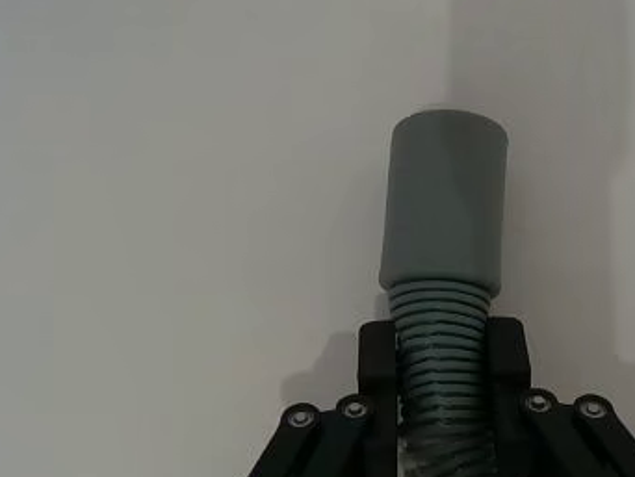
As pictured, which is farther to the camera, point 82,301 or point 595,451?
point 82,301

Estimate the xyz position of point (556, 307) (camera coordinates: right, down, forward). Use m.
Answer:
(0.059, 0.017, 0.174)

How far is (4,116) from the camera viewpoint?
23.4 cm

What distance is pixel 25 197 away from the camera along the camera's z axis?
22.4 centimetres

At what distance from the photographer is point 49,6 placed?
0.24 metres

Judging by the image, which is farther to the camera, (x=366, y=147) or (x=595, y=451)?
(x=366, y=147)

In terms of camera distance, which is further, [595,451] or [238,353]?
[238,353]

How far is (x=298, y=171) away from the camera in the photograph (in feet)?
0.66

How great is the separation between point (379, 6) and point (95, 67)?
0.09 m

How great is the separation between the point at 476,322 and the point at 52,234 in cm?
12.5

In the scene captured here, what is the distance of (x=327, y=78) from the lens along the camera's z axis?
0.20m

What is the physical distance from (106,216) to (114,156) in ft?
0.06

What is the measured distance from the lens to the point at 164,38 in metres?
0.22

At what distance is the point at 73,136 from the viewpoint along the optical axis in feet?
0.73

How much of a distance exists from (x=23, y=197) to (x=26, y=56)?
0.149 feet

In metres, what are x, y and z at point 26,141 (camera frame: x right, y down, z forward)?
(-0.085, -0.028, 0.230)

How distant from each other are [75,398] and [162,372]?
2.6 centimetres

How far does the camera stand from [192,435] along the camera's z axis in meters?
0.19

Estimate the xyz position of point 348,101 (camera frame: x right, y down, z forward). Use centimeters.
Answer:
(0.9, -3.8, 20.2)

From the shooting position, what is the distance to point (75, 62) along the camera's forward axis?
23.0cm

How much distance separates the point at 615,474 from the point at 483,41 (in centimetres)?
11.8
